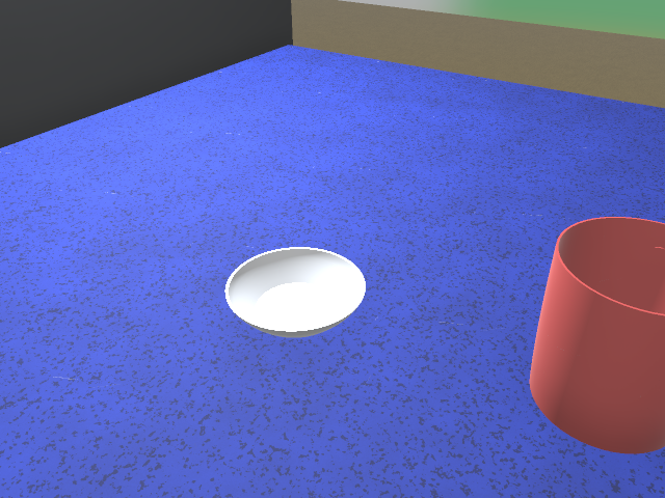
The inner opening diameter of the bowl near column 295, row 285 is 88 mm.
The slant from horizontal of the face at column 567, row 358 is 88 degrees.
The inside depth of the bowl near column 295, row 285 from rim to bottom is 19 mm.
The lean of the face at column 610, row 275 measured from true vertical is 1 degree.
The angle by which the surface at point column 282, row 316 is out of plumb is 90 degrees.
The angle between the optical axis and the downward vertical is 57 degrees.
